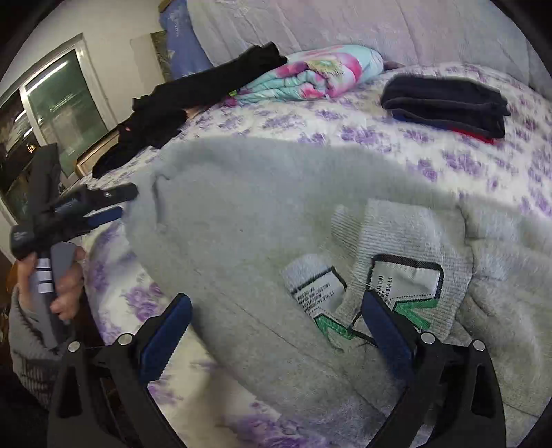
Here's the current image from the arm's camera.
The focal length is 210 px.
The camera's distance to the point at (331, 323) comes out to 11.6 centimeters.
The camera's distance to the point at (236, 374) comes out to 10.8 centimeters.
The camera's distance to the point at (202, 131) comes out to 46.0 centimeters.
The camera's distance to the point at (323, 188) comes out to 19.5 centimeters.
